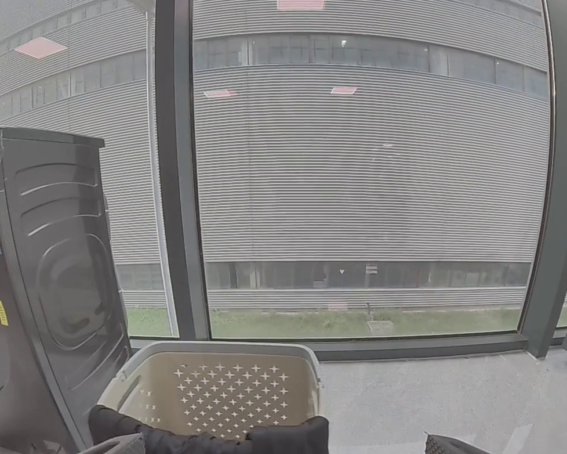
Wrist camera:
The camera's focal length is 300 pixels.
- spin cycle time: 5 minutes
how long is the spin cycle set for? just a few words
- 5 minutes
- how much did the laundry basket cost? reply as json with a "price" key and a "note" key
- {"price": null, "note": "can't tell the price from a photo"}
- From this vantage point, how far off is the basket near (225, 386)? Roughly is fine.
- about 607 millimeters
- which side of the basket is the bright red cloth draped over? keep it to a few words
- the cloth is black, not red; near side
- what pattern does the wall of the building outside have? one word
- striped
